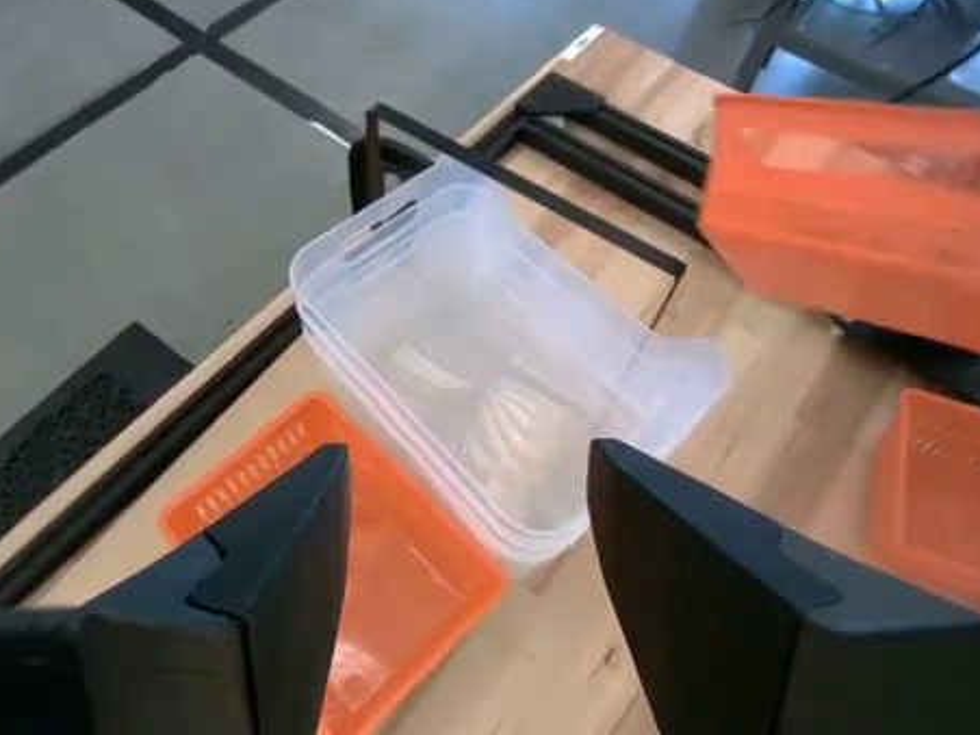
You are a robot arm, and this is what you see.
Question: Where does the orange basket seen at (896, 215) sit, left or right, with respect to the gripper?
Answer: right

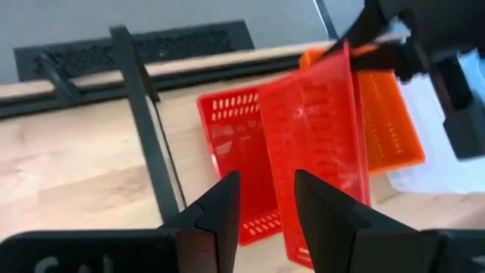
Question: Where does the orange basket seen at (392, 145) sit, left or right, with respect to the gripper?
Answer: right

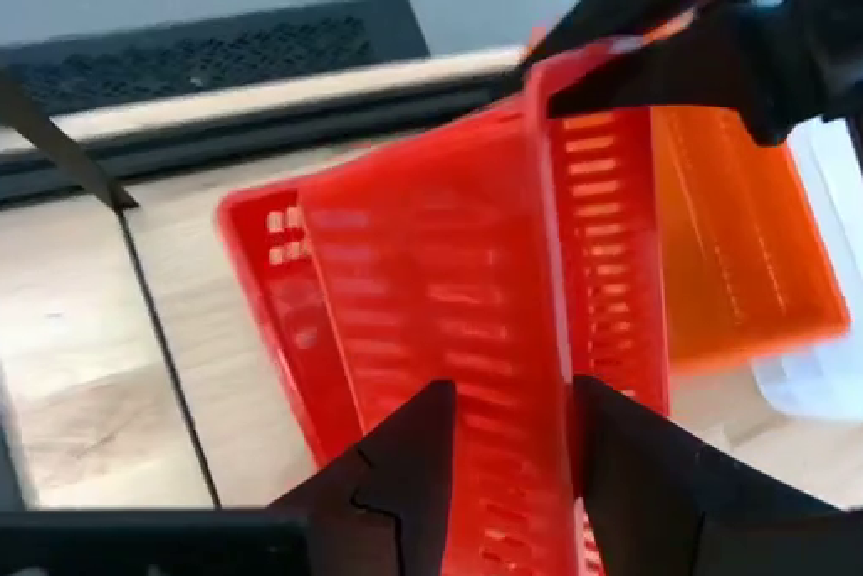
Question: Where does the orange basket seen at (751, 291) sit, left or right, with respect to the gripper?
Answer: right

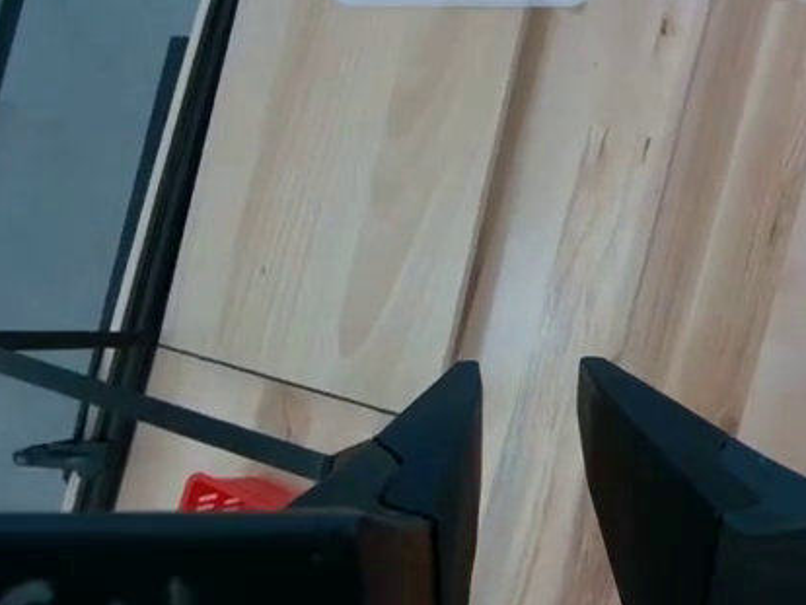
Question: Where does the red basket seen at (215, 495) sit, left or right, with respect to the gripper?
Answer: left

